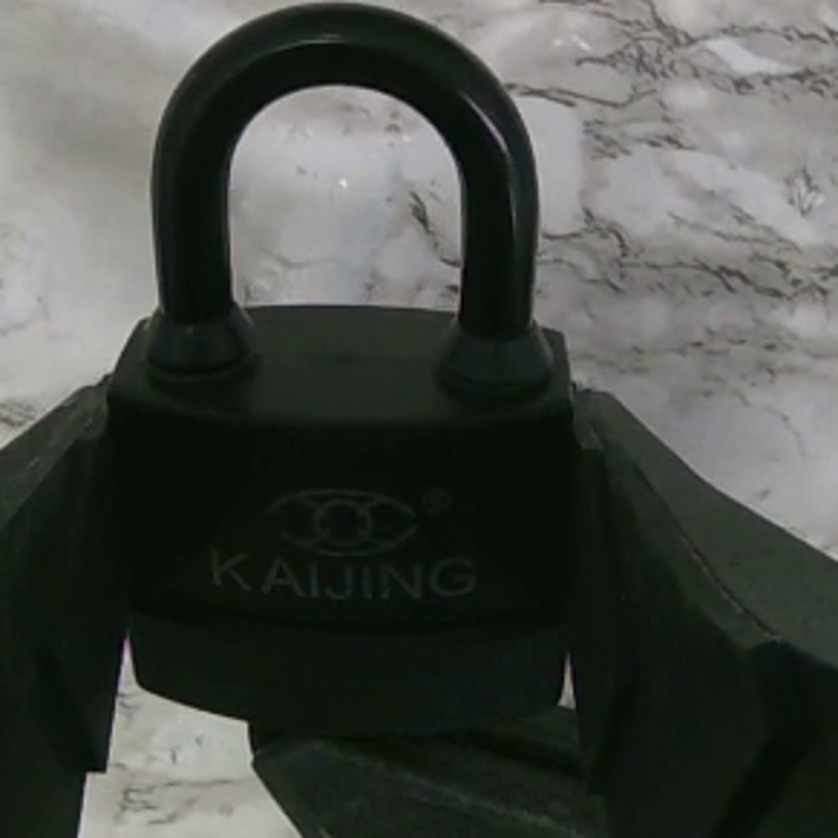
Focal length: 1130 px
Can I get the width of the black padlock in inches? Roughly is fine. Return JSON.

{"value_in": 2}

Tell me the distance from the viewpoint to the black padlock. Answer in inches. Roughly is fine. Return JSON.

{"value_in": 5}

